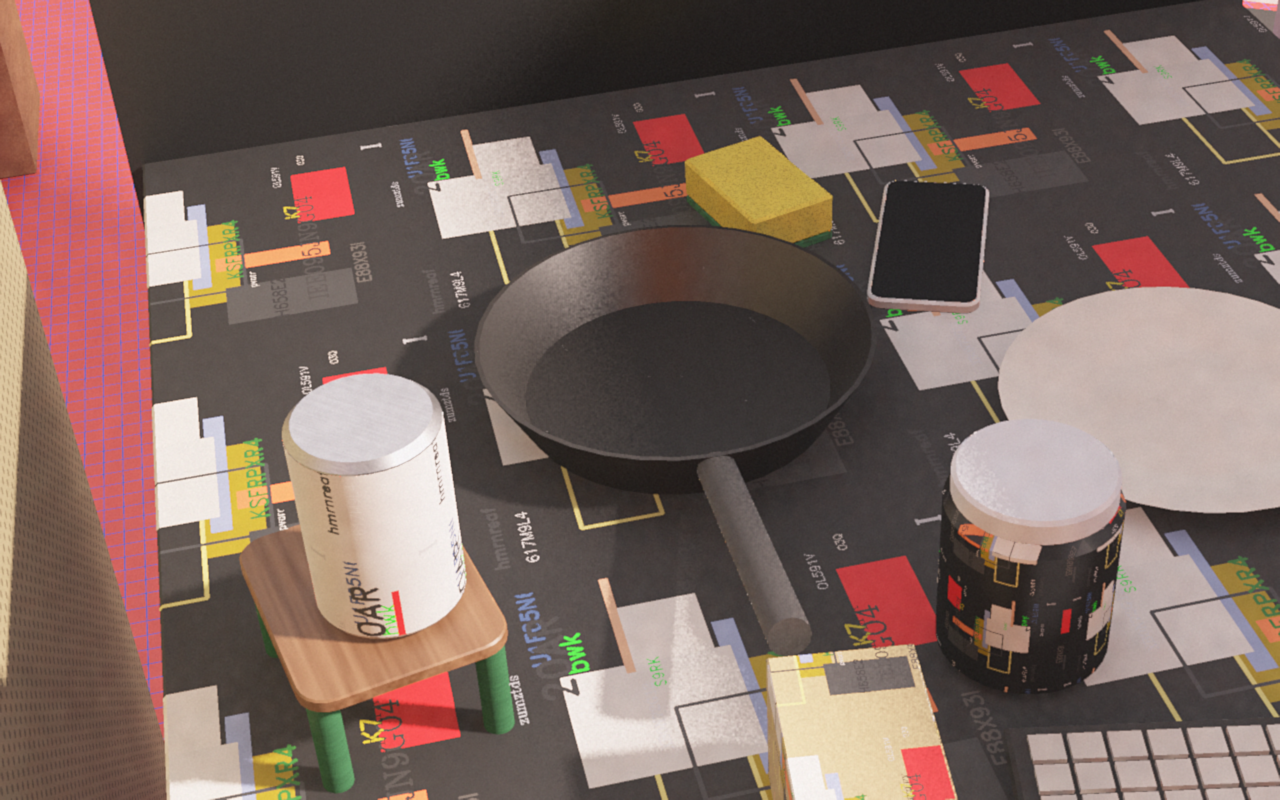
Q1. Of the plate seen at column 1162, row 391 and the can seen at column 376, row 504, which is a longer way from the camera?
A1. plate

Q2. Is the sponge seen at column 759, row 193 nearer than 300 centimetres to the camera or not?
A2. Yes

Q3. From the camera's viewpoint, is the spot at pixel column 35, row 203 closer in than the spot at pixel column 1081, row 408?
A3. No

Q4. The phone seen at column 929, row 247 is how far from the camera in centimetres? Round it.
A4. 129

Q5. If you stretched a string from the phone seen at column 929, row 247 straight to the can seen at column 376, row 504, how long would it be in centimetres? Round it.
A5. 53

